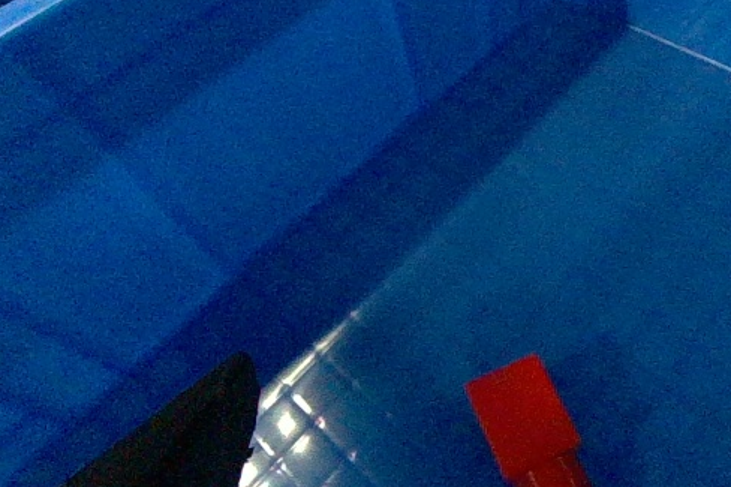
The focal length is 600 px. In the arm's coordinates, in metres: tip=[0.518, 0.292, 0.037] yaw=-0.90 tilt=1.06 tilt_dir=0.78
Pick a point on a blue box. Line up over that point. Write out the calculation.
Blue box: pixel (195, 168)
Going straight down, the gripper lands at: (556, 443)
Gap right in the image ≈ -0.136 m
Gap up in the image ≈ 0.102 m
Image right, in the arm's axes = (cos(yaw), sin(yaw)) = (cos(-0.90), sin(-0.90)) = (0.622, -0.783)
Image up, in the arm's axes = (-sin(yaw), cos(yaw)) = (0.783, 0.622)
Move = gap right × image right + gap up × image up = -0.136 × (0.622, -0.783) + 0.102 × (0.783, 0.622) = (-0.005, 0.170) m
Target = tip + move = (0.518, 0.292) + (-0.005, 0.170) = (0.513, 0.462) m
Distance to move = √((-0.005)² + 0.170²) = 0.170 m
Already lined up (within 0.02 m)? 0.170 ≥ 0.02, so no
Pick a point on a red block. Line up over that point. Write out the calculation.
Red block: pixel (526, 438)
Going straight down, the gripper lands at: (556, 443)
Gap right in the image ≈ -0.010 m
Gap up in the image ≈ 0.002 m
Image right, in the arm's axes = (cos(yaw), sin(yaw)) = (cos(-0.90), sin(-0.90)) = (0.622, -0.783)
Image up, in the arm's axes = (-sin(yaw), cos(yaw)) = (0.783, 0.622)
Move = gap right × image right + gap up × image up = -0.010 × (0.622, -0.783) + 0.002 × (0.783, 0.622) = (-0.005, 0.009) m
Target = tip + move = (0.518, 0.292) + (-0.005, 0.009) = (0.513, 0.301) m
Distance to move = √((-0.005)² + 0.009²) = 0.010 m
Already lined up (within 0.02 m)? 0.010 < 0.02, so yes
